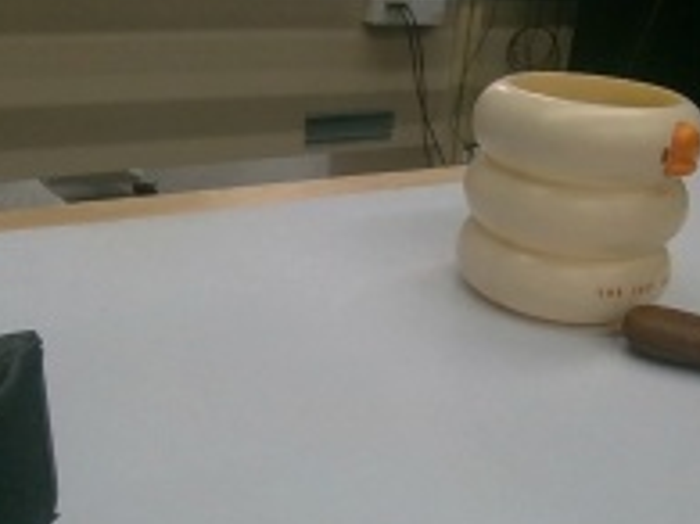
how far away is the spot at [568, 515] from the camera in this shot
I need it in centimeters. It's roughly 24.0 cm from the lens.
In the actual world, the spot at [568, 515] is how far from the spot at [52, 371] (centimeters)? Around 19.6 cm, point to point.
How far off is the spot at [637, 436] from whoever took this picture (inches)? That's 11.1 in.
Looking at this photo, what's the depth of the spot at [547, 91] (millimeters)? 387 mm, roughly.
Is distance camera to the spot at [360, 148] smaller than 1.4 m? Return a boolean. false
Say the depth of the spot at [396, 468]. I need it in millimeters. That's 256 mm.
